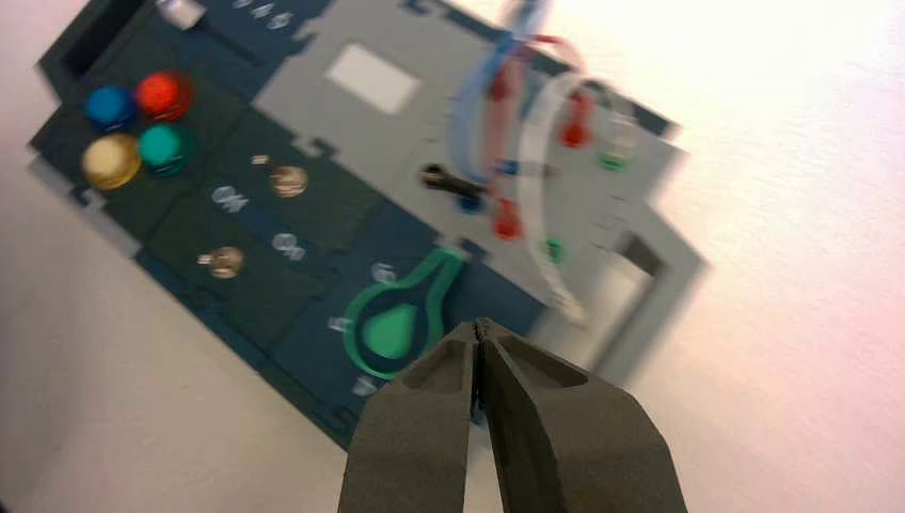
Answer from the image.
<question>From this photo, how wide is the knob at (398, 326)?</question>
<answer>Approximately 2.3 centimeters.</answer>
